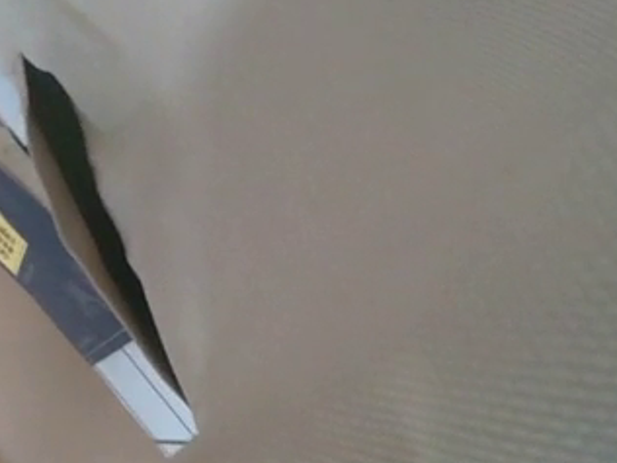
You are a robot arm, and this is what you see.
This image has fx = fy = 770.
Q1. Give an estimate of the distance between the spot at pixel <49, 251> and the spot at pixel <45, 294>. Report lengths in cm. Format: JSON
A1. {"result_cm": 7.9}

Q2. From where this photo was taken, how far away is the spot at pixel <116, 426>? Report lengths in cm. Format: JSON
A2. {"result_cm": 65.0}

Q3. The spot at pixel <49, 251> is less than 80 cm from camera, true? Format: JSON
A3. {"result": true}

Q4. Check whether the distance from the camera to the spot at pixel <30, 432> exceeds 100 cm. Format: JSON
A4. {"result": false}

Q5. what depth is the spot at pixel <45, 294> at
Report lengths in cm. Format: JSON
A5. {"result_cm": 50.4}

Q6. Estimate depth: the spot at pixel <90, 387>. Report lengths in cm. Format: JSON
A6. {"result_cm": 64.7}

